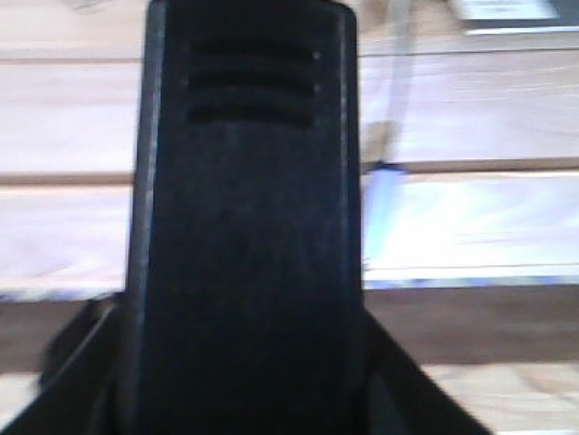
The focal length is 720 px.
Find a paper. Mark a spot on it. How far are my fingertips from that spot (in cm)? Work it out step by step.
Where the fingertips would meet: pixel (234, 351), depth ≈ 12.0 cm
Paper: pixel (516, 6), depth ≈ 71.2 cm
Forward = object depth - fingertip depth = 71.2 - 12.0 = 59.2 cm
Right of the fingertips ≈ 27.7 cm
Down from the fingertips ≈ -19.0 cm
Straight-line distance = sqrt(forward^2 + right^2 + down^2) = sqrt(59.2^2 + 27.7^2 + (-19.0)^2) = 68.1 cm
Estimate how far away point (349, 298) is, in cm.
9.8
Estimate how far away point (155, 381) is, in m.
0.09
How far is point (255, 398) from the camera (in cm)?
9.4
